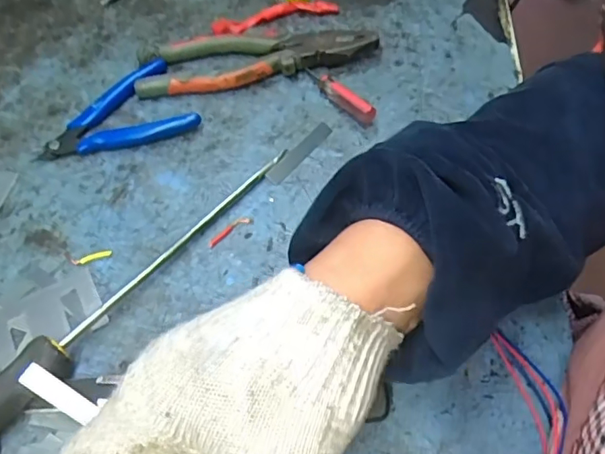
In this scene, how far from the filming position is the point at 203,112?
426 mm

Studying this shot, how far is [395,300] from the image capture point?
218 millimetres

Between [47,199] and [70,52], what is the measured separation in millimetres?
161

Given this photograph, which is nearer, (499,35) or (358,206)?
(358,206)

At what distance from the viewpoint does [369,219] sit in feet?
0.81

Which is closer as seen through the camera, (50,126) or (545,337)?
(545,337)

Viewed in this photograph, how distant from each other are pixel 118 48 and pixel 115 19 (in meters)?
0.04

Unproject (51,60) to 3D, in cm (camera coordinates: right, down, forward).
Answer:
(-21.8, -14.5, 46.7)

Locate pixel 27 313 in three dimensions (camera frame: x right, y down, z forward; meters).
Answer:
(-0.172, 0.054, 0.337)

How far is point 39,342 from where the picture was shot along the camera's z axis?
303 mm

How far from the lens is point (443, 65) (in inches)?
17.36

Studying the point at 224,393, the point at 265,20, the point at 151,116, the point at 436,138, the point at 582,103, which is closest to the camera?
the point at 224,393

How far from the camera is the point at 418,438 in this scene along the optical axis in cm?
29.2

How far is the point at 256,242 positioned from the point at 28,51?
290 millimetres

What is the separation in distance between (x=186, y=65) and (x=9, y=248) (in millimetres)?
201

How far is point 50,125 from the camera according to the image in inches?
16.76

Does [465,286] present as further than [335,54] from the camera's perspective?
No

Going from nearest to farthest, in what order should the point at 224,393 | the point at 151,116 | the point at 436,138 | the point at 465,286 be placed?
1. the point at 224,393
2. the point at 465,286
3. the point at 436,138
4. the point at 151,116

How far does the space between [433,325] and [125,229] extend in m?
0.23

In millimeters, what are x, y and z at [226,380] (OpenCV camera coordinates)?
(-27, 55, 193)

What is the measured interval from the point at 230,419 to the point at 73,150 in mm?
287

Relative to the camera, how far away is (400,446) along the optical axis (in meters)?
0.29

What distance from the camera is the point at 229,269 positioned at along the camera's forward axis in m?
0.35
